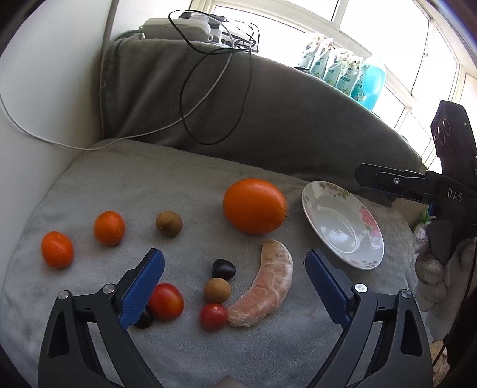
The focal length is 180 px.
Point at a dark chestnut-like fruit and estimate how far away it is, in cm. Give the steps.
Pixel: (223, 269)
Edges: (212, 267), (236, 272)
Size in the image = √((236 - 212)² + (272 - 267)²) = 25 px
Actual size ≈ 2.4 cm
Depth = focal length × actual size / size in the image = 180 × 2.4 / 25 = 17.3 cm
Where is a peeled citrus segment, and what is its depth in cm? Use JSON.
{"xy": [262, 289], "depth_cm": 16.1}
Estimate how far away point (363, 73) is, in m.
0.469
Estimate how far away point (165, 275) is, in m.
0.160
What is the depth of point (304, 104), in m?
0.272
